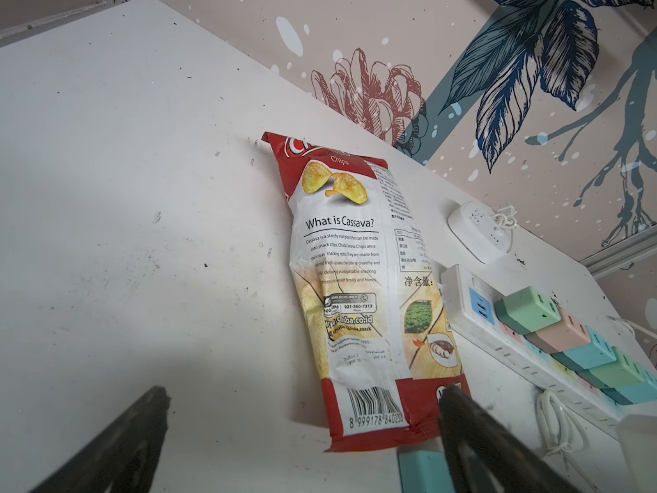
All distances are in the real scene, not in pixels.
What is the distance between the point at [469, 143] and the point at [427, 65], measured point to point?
18.6 cm.
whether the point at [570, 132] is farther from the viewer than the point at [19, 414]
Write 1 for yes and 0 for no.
1
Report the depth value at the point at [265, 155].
33.8 cm.
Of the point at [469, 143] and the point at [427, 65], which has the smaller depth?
The point at [427, 65].
